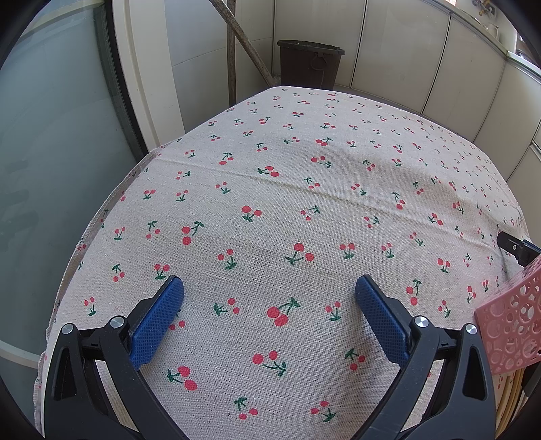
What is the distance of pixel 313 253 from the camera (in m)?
0.128

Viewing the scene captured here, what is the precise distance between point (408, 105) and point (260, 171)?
3.747ft

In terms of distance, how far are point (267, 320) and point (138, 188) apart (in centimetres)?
15.1

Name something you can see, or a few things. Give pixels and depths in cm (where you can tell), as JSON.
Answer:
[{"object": "dark brown bin", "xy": [309, 63], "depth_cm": 56.7}, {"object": "cherry-print cloth", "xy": [304, 203], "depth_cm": 14.8}, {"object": "pink perforated basket", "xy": [511, 322]}]

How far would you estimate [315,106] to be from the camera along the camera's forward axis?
0.233 m

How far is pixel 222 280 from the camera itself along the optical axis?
0.386ft

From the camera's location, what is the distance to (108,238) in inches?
5.07

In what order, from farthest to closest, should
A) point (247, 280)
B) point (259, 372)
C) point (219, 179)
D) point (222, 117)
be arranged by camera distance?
point (222, 117)
point (219, 179)
point (247, 280)
point (259, 372)

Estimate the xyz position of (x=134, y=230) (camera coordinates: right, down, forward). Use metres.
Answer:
(-0.103, 0.003, 0.134)

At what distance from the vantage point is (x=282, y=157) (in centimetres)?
17.3

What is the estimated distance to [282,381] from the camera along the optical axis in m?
0.087

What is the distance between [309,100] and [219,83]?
21.60 inches

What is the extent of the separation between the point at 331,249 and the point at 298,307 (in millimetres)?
43

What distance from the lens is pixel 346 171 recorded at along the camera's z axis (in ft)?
0.552

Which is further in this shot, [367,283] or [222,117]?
[222,117]

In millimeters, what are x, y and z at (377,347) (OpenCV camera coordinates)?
(62, 70, 94)

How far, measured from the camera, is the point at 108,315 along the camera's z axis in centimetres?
9.8

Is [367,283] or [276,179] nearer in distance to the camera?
[367,283]
